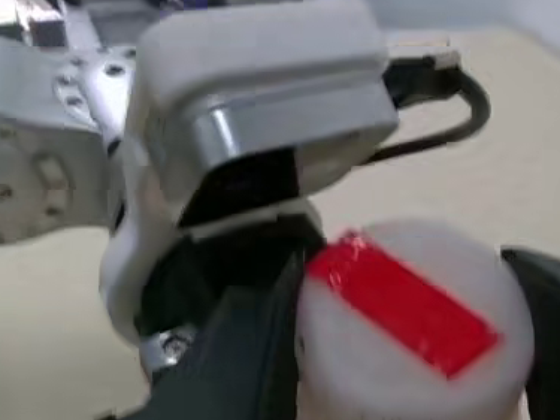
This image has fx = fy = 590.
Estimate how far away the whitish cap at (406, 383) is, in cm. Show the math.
True size ≈ 3.1 cm
Edges: (301, 383), (521, 385)
Apparent size = √((521 − 301)² + (385 − 383)²) = 220 px
Distance from the camera = focal length × true size ÷ apparent size = 590 × 3.1 ÷ 220 = 8.3 cm
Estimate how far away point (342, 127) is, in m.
0.10
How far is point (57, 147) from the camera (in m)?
0.17
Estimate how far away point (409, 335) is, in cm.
8.3
